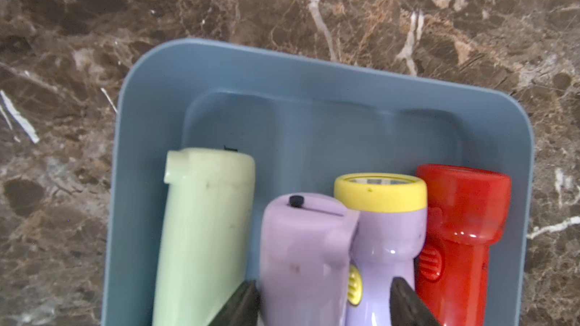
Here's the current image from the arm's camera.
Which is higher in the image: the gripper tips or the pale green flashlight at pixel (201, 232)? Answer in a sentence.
The pale green flashlight at pixel (201, 232) is higher in the image.
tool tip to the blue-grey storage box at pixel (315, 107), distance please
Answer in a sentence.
The blue-grey storage box lies roughly 8.9 centimetres from the fingertips.
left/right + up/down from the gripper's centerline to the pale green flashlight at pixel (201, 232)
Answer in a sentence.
In its own frame, the gripper should go toward the pale green flashlight at pixel (201, 232) by 4.9 centimetres to the left and 1.8 centimetres up.
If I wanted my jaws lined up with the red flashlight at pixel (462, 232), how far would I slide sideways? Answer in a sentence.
With respect to the gripper tips, the lateral displacement of the red flashlight at pixel (462, 232) is 6.7 centimetres to the right.
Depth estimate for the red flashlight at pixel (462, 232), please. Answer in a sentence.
Looking through the camera, the red flashlight at pixel (462, 232) is about 11.8 centimetres away.
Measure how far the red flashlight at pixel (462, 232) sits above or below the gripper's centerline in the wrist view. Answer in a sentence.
The tool-frame vertical offset from the gripper line to the red flashlight at pixel (462, 232) comes out to 0.3 centimetres up.
